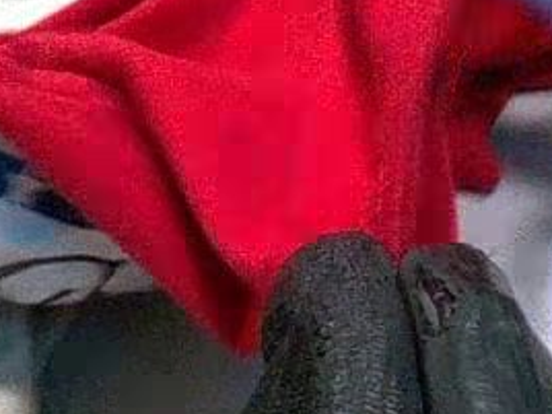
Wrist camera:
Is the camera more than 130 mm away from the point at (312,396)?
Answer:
no
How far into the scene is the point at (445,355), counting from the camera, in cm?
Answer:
Close to 6.9 cm.
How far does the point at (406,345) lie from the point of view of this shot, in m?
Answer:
That's 0.071 m.
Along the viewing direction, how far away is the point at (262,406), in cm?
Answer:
Roughly 6.9 cm.
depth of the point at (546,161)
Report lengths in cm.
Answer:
Close to 30.4 cm.
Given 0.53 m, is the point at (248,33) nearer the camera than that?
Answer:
yes
